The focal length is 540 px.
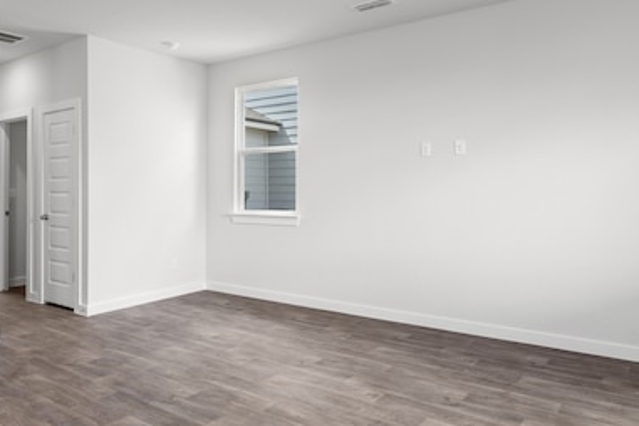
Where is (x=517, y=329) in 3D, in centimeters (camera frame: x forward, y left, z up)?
(470, -155, -93)

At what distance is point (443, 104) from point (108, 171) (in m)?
3.24

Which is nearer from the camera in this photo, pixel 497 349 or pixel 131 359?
pixel 131 359

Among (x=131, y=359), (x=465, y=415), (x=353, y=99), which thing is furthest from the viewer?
(x=353, y=99)

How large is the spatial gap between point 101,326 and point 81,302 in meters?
0.58

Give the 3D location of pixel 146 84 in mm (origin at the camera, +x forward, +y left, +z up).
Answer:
(5612, 1871, 1391)

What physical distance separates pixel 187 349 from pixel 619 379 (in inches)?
115

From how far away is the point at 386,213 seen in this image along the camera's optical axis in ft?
17.3

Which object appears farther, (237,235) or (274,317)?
(237,235)

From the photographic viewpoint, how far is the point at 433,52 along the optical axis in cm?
498

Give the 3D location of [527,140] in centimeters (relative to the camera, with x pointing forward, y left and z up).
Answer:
(460, -161, 59)

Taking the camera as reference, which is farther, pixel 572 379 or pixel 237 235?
pixel 237 235

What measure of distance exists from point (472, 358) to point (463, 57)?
2.46m

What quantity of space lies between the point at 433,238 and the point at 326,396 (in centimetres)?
215

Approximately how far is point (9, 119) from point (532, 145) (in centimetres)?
548

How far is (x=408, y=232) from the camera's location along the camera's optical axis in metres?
5.15

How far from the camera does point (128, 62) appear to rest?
540cm

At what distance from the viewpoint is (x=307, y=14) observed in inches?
184

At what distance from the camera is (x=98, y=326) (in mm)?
4666

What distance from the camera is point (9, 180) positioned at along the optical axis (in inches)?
251

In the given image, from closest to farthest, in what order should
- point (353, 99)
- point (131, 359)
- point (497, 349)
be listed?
1. point (131, 359)
2. point (497, 349)
3. point (353, 99)

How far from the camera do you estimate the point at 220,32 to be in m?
5.08

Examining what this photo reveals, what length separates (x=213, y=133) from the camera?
6365mm
